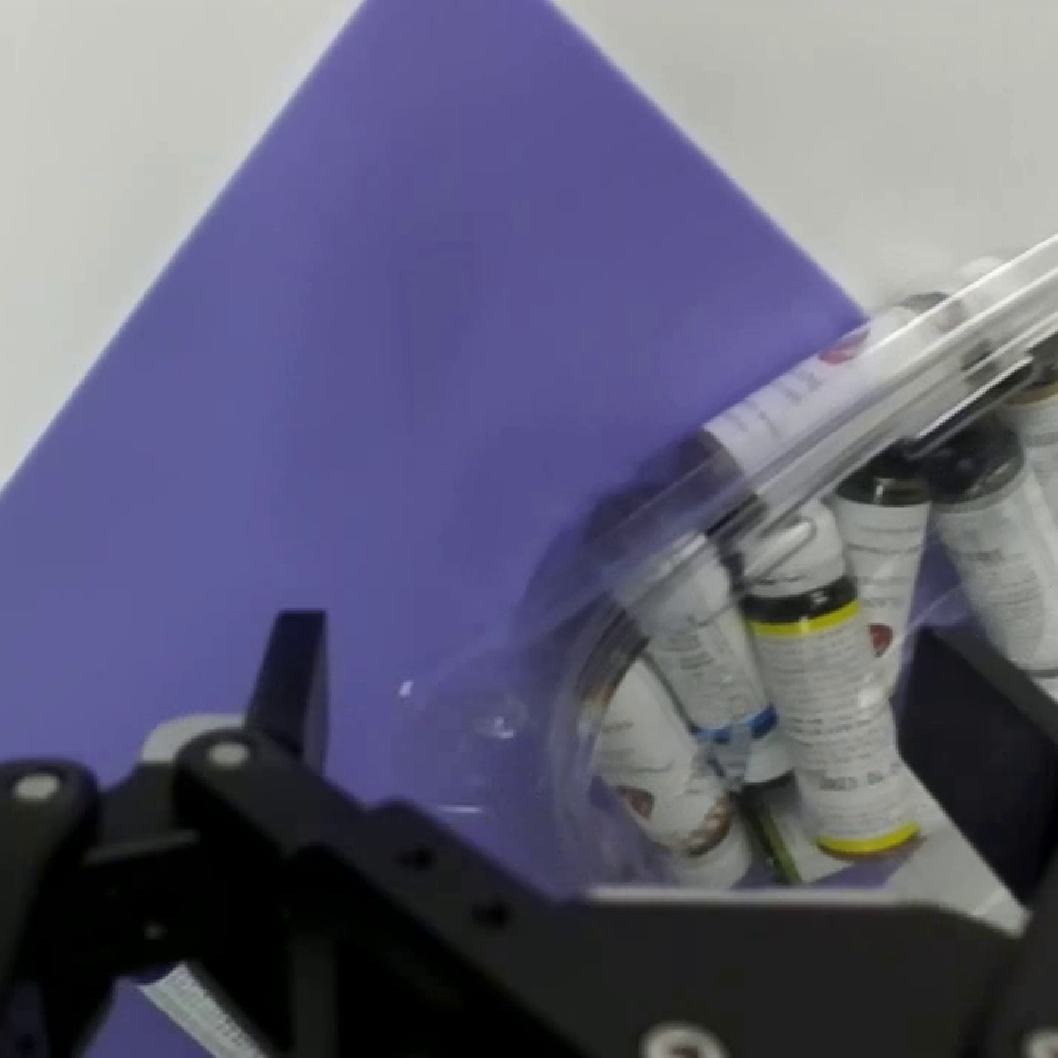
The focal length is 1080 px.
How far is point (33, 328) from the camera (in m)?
0.211
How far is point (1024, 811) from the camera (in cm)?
13.1
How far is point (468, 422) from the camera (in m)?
0.235
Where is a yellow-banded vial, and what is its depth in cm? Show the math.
Location: (803, 607)
Endpoints: (778, 530), (877, 852)
Span in the image = √((877 − 778)² + (852 − 530)²) = 337 px
Physical span ≈ 7.7 cm
Distance = focal length × physical span ÷ span in the image = 1080 × 7.7 ÷ 337 = 24.7 cm
